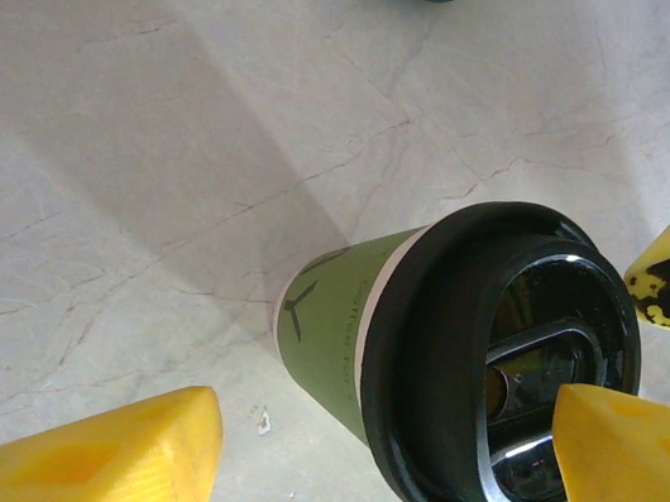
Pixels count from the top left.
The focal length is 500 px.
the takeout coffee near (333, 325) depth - 5.7 in.
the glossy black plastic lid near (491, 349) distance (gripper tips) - 1.3 in.
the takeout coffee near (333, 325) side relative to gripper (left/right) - Left.
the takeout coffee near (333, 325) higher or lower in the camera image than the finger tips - Higher.
